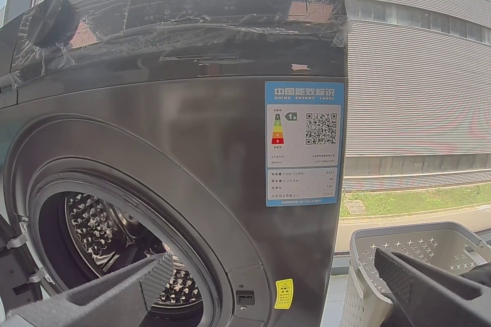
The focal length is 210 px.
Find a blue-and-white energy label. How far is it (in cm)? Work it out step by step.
Pixel: (303, 141)
Edge pixels: (304, 81), (304, 205)
Size in pixels = 205 − 81 = 124 px
Physical size ≈ 10.9 cm
Depth = focal length × physical size / size in pixels = 210 × 10.9 / 124 = 18.5 cm
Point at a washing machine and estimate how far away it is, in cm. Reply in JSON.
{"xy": [204, 118], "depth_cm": 17.3}
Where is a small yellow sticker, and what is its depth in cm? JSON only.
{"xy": [283, 292], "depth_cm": 21.7}
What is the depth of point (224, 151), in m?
0.179
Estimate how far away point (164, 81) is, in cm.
16.5
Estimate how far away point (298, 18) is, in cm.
15.6
